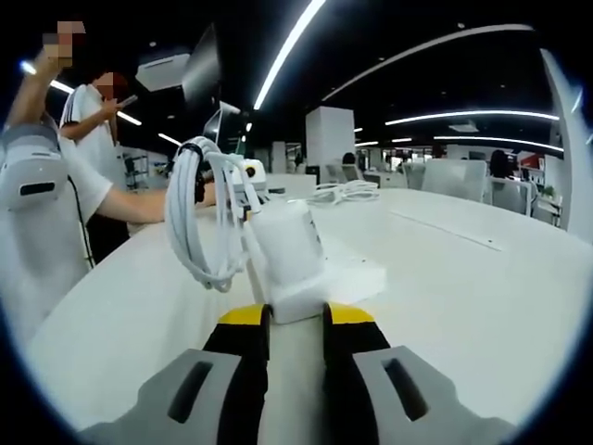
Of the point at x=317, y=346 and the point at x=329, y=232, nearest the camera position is the point at x=317, y=346.
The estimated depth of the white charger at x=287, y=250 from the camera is 11.2 centimetres.
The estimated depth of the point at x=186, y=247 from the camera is 9.1 centimetres.
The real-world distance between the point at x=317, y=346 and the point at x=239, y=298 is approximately 8.2 centimetres.
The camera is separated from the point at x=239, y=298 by 15.7 centimetres.
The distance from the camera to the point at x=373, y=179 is 311.5 centimetres.
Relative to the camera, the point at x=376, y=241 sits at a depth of 26.9 centimetres.
